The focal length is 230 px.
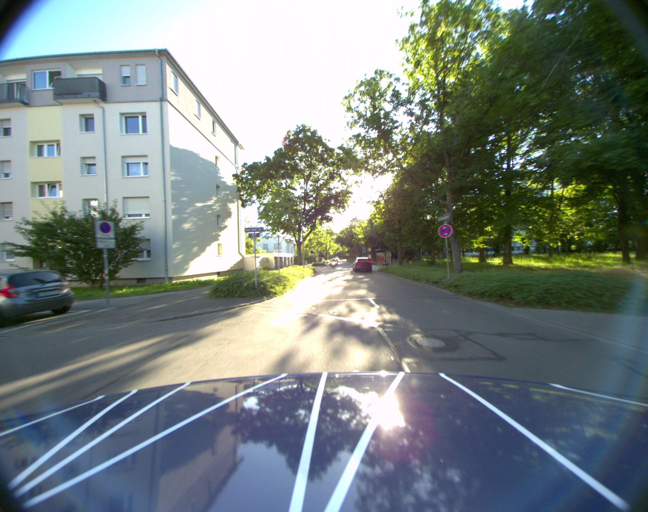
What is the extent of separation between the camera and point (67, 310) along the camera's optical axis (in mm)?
7278

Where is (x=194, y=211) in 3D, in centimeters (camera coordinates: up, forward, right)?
(359, 1725, -994)

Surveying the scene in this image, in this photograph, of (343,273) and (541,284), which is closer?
(541,284)

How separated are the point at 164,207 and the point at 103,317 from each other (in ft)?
31.7

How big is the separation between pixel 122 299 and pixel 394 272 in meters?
17.6

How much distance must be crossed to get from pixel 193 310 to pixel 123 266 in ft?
25.8

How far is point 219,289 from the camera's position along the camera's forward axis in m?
9.63

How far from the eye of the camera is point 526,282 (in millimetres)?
6814

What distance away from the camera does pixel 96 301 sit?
387 inches

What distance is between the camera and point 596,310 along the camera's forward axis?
18.1 feet

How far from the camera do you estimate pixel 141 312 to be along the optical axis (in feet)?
25.8

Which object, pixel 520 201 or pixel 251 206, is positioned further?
pixel 251 206

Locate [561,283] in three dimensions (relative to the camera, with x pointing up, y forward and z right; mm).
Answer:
(-700, 6326, 6558)

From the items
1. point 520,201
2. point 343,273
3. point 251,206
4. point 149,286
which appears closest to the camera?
point 520,201

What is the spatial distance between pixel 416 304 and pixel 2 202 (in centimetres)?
2606

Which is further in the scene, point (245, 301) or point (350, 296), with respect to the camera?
point (350, 296)

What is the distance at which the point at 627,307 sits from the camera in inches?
210

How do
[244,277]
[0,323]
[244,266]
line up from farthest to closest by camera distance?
[244,266] → [244,277] → [0,323]

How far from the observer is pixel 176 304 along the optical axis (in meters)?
9.08

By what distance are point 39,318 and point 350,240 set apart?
58.5 metres

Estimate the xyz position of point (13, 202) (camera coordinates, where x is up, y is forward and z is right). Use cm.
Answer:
(368, 1499, -2054)

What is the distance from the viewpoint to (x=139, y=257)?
1438 centimetres

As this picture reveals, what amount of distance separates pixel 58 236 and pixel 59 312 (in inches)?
253
